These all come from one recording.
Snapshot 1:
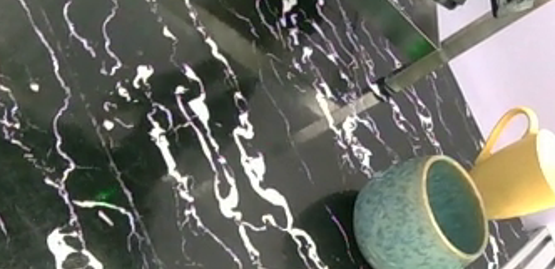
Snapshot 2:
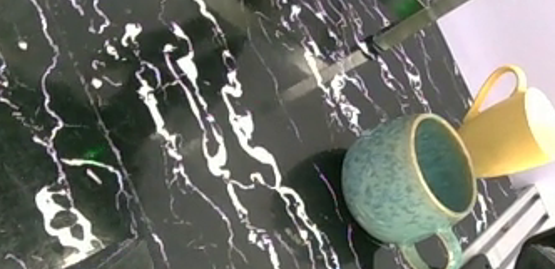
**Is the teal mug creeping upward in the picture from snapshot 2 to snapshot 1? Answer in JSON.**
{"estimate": "no"}

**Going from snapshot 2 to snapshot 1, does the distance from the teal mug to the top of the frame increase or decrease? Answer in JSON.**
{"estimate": "increase"}

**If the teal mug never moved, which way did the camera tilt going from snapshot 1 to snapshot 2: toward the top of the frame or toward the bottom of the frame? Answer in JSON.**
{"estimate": "toward the bottom of the frame"}

